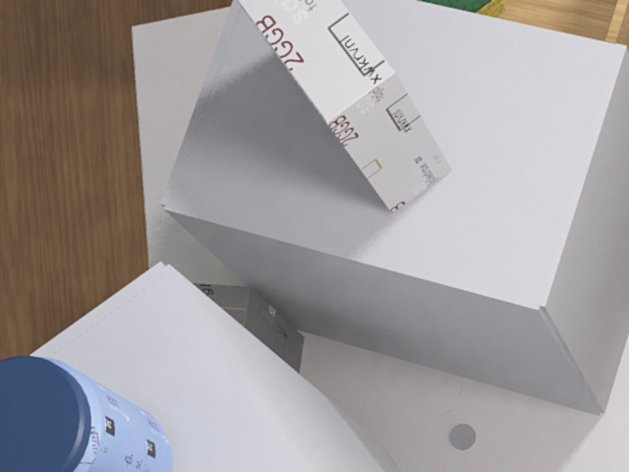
Distance of the box at pixel (353, 93) from the lens? -> 1.28 m
Is the separation between pixel (597, 377) and the camera under 0.9 m? -> no
Which of the two, pixel (607, 352) or pixel (10, 359), is further from the camera? -> pixel (607, 352)
